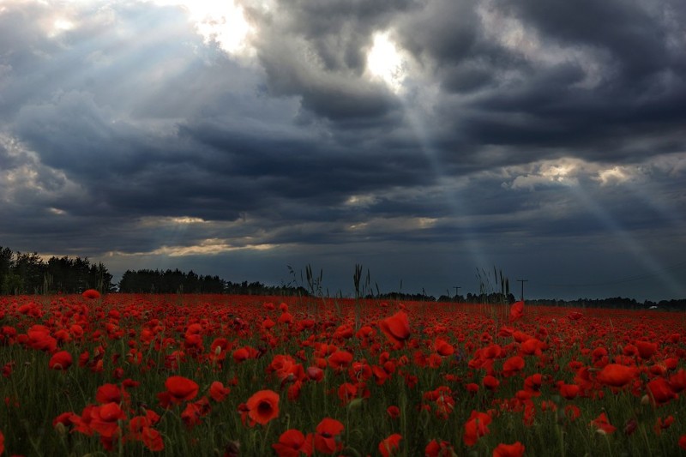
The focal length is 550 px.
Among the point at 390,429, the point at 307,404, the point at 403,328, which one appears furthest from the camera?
the point at 307,404

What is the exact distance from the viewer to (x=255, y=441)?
122 inches

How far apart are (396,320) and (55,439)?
6.66 ft

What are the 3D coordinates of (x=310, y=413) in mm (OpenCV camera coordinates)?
(-218, 1255, 3740)

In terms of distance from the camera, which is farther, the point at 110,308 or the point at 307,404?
the point at 110,308

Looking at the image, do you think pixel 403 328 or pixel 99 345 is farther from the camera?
pixel 99 345

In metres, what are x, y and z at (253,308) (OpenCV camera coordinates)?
(-2.44, 2.17, 15.05)

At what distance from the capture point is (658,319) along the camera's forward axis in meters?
20.9

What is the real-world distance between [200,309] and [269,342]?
4592mm

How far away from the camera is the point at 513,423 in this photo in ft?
11.7

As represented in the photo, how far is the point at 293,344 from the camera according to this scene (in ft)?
24.1

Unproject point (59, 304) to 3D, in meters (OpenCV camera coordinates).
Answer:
(-4.91, 1.32, 9.56)

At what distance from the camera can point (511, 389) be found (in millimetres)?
5266

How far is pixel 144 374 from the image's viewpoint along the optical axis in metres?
5.12

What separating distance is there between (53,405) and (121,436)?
83.9 inches

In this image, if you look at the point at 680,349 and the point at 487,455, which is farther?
the point at 680,349

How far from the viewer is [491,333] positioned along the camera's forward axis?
336 inches

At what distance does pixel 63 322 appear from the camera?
6.13 meters

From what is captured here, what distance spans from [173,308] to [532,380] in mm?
8815

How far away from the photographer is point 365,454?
2.93 meters

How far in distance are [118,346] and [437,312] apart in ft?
36.0

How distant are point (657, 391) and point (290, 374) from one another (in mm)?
2105

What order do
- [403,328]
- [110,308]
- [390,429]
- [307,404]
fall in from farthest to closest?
[110,308] → [307,404] → [390,429] → [403,328]
